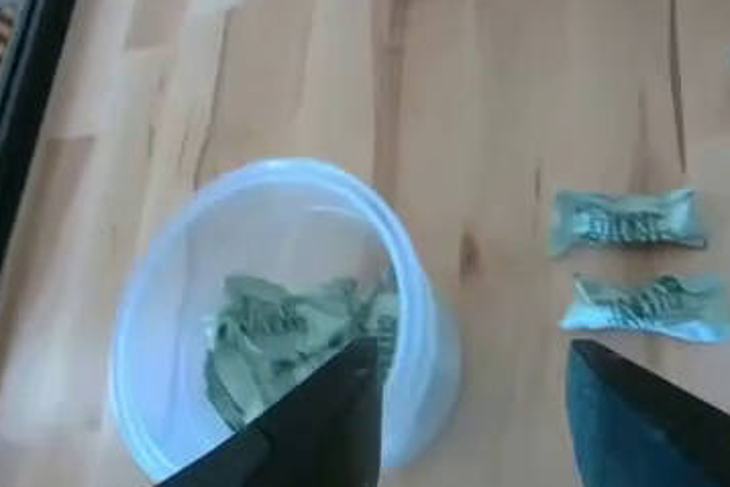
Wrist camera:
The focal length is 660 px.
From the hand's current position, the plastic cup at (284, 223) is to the left.
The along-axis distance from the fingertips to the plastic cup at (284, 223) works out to twelve centimetres.
